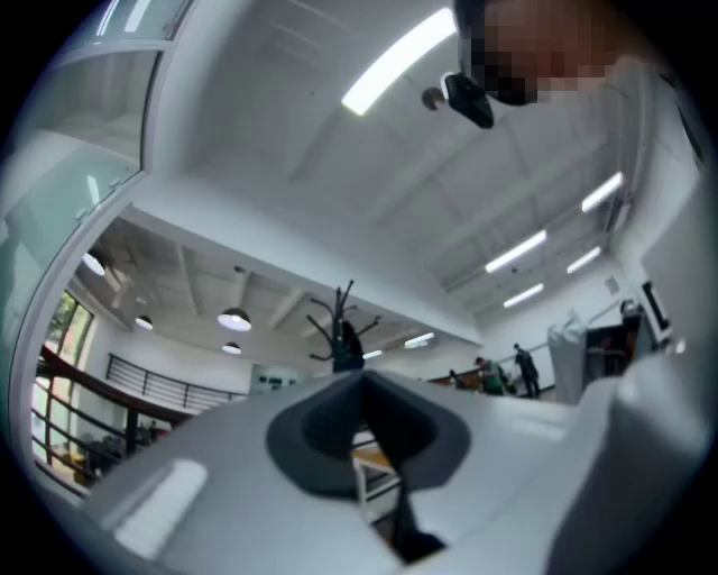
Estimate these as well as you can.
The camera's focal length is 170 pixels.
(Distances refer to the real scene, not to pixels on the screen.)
The straight-line distance between pixel column 421, row 322 and pixel column 215, row 216 is 2.91 meters.
Pixel column 315, row 212 and pixel column 508, row 334 are 6.28 meters apart.
Of pixel column 315, row 212 and pixel column 516, row 270, the one with the larger depth is pixel column 516, row 270.
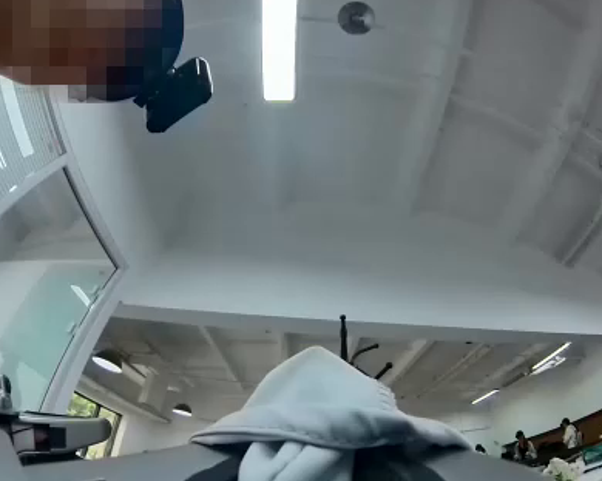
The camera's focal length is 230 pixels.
The straight-line distance between pixel column 116, row 239 and pixel column 477, row 386 is 7.92 meters.
Pixel column 372, row 167 and pixel column 219, row 333 are 3.92 meters apart.
Of pixel column 116, row 239 and pixel column 477, row 386, the one with the larger depth is pixel column 477, row 386.
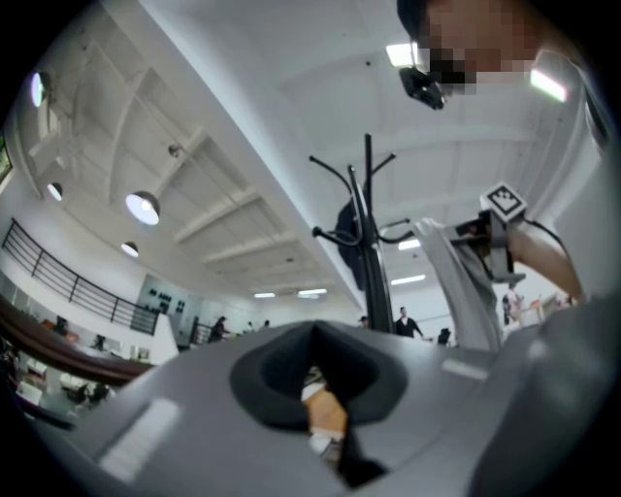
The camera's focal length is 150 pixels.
The straight-line distance between pixel column 271, row 254 and pixel column 276, row 150 is 3.51 meters.
Pixel column 219, row 287 and pixel column 263, row 238 are 3.62 meters apart.
Of pixel column 219, row 287 and pixel column 213, row 234, the one with the larger depth is pixel column 219, row 287.
